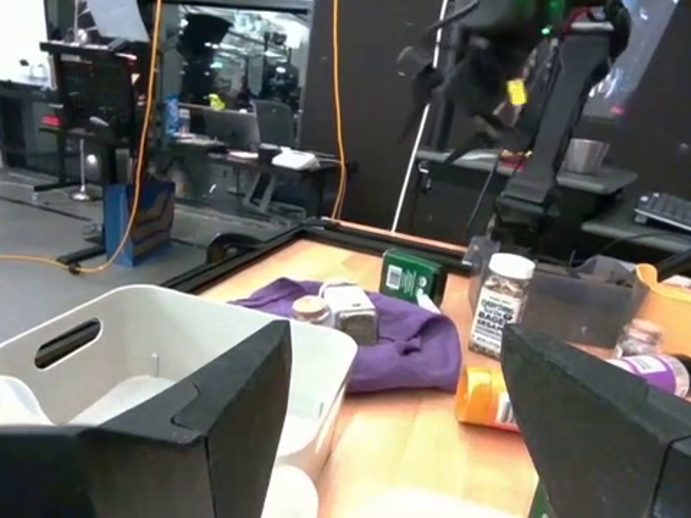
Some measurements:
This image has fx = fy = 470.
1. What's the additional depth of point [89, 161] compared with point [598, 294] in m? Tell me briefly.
Approximately 3.182 m.
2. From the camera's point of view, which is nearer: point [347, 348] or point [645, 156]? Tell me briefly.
Point [347, 348] is closer to the camera.
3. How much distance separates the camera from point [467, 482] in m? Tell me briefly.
I'd estimate 0.329 m.
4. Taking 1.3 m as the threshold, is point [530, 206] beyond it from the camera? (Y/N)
N.
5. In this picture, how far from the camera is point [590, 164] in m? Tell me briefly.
I'd estimate 1.157 m.
